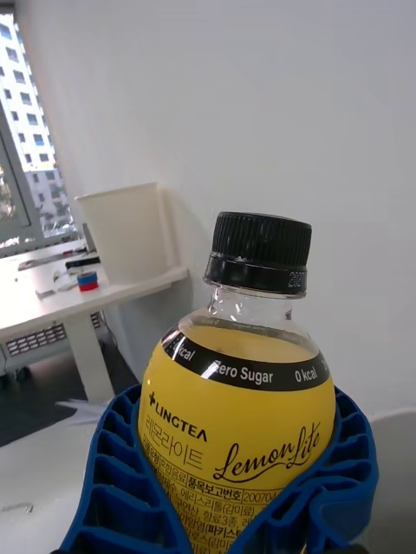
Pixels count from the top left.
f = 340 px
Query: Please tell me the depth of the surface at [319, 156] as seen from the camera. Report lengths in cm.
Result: 41.4
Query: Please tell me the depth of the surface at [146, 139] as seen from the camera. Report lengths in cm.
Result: 85.6
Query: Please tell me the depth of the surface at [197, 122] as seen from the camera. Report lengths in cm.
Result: 63.3
